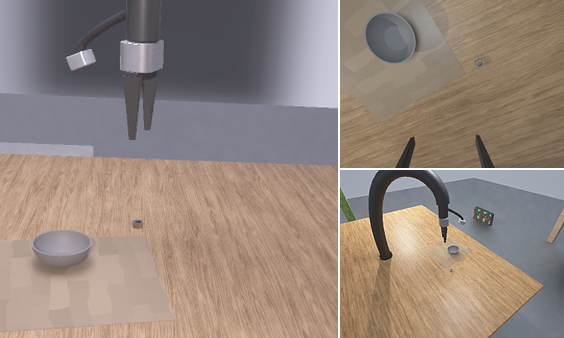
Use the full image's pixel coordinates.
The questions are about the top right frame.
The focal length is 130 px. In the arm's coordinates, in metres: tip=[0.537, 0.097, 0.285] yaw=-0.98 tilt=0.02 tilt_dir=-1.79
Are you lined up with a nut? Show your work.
Nut: pixel (481, 64)
Where the gripper would land: (445, 74)
Gap right in the picture ≈ 0.087 m
Gap up in the picture ≈ 0.024 m
Picture right, in the arm's axes = (cos(yaw), sin(yaw)) = (cos(-0.98), sin(-0.98)) = (0.557, -0.830)
Picture up, in the arm's axes = (-sin(yaw), cos(yaw)) = (0.830, 0.557)
Move = gap right · picture right + gap up · picture up = 0.087 · (0.557, -0.830) + 0.024 · (0.830, 0.557) = (0.068, -0.059) m
New position = tip + move = (0.537, 0.097) + (0.068, -0.059) = (0.605, 0.038) m
Length of the move = √(0.068² + (-0.059)²) = 0.090 m
Lined up (within 0.02 m)? 0.090 ≥ 0.02, so no
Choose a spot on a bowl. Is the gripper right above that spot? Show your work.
Bowl: pixel (389, 37)
Where the gripper would land: (445, 74)
Gap right in the picture ≈ -0.118 m
Gap up in the picture ≈ 0.089 m
Picture right, in the arm's axes = (cos(yaw), sin(yaw)) = (cos(-0.98), sin(-0.98)) = (0.557, -0.830)
Picture up, in the arm's axes = (-sin(yaw), cos(yaw)) = (0.830, 0.557)
Move = gap right · picture right + gap up · picture up = -0.118 · (0.557, -0.830) + 0.089 · (0.830, 0.557) = (0.008, 0.148) m
New position = tip + move = (0.537, 0.097) + (0.008, 0.148) = (0.545, 0.245) m
Length of the move = √(0.008² + 0.148²) = 0.148 m
Lined up (within 0.02 m)? 0.148 ≥ 0.02, so no
